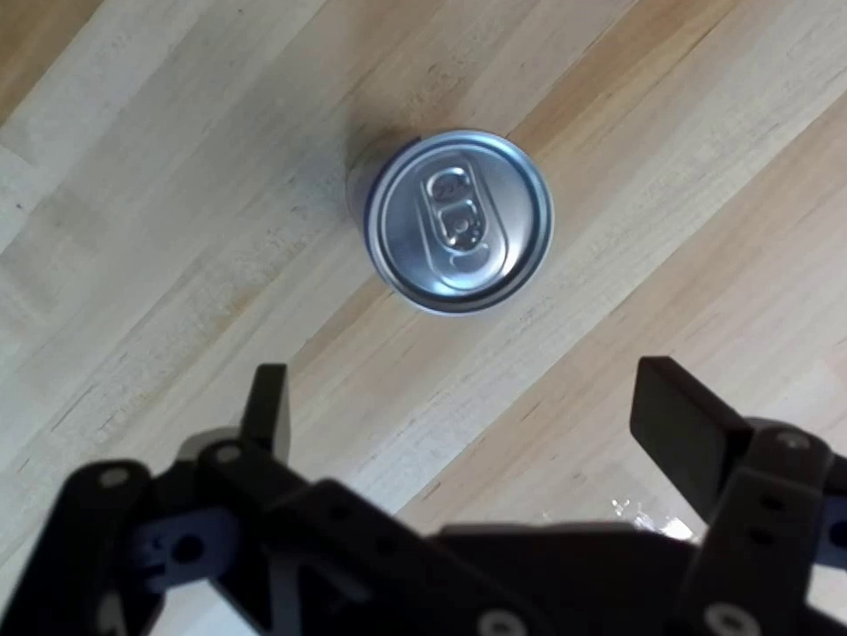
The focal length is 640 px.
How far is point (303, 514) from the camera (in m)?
0.090
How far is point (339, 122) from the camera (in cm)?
29.9
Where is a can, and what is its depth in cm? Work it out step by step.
Location: (445, 191)
Opposite edges: (362, 233), (552, 211)
Apparent size = √((552 - 362)² + (233 - 211)²) = 191 px
Actual size ≈ 5.3 cm
Distance from the camera = focal length × actual size / apparent size = 640 × 5.3 / 191 = 17.8 cm
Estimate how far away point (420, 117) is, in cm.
30.0
